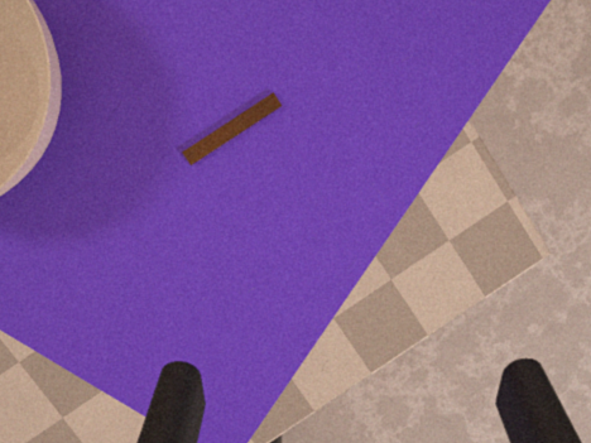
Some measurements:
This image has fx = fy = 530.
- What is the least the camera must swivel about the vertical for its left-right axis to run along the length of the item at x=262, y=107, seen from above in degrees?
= 33
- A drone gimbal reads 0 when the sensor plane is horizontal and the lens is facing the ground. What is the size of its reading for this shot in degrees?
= 3
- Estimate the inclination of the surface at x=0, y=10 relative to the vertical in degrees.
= 48
